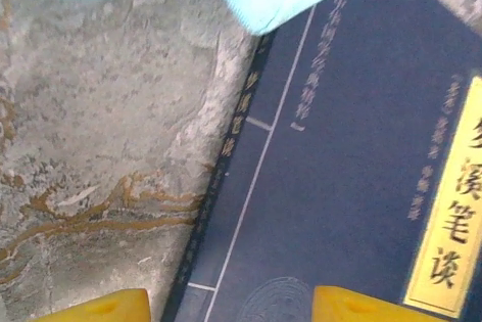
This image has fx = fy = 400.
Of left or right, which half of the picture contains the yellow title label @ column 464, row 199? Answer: right
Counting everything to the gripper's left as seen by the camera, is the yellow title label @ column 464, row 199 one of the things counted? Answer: no
